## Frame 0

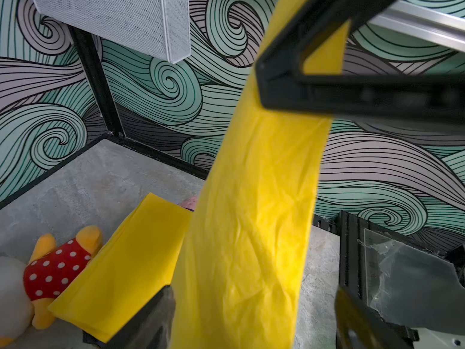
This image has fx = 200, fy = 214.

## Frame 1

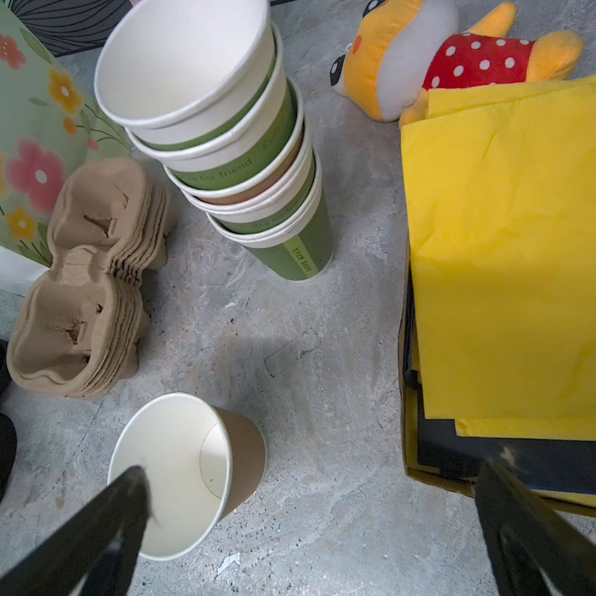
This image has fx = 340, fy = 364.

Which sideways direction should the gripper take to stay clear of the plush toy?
Left.

